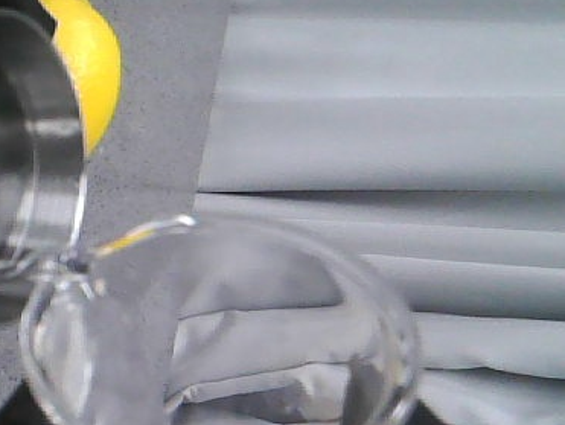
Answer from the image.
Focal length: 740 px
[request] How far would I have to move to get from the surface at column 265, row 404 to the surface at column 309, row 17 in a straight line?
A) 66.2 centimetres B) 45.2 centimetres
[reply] A
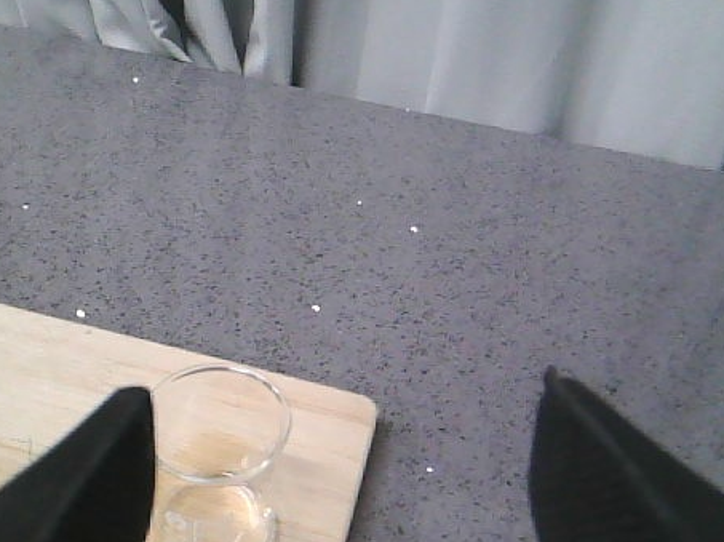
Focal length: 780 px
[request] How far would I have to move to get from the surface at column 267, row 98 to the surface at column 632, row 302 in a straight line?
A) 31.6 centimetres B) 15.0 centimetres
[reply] A
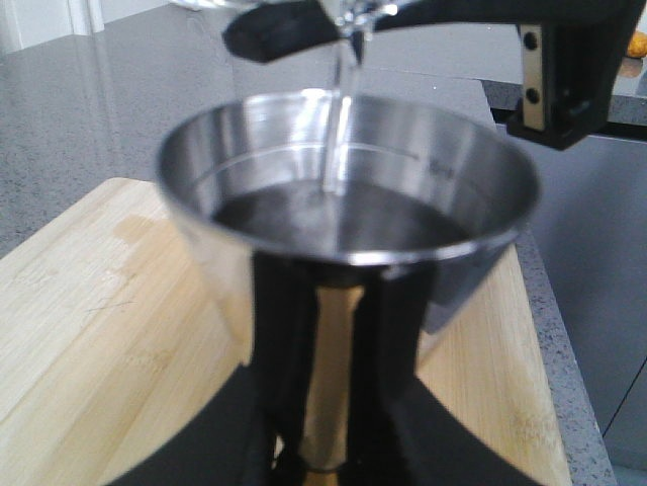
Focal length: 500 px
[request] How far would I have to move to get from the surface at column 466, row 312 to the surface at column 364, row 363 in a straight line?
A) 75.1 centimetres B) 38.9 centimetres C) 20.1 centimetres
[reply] C
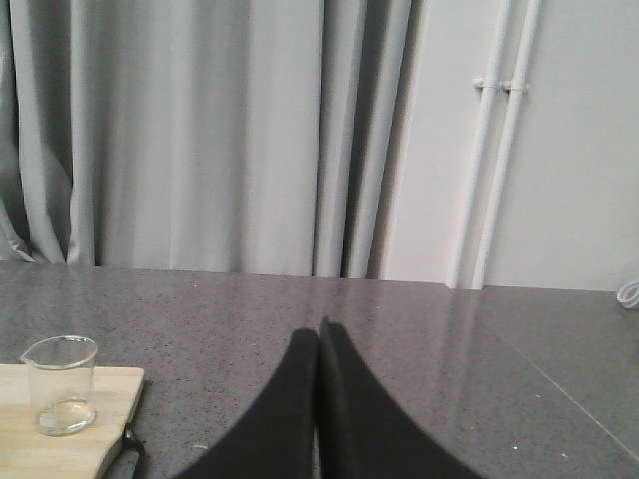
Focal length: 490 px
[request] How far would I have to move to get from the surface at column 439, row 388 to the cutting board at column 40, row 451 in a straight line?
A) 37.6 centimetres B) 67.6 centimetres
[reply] A
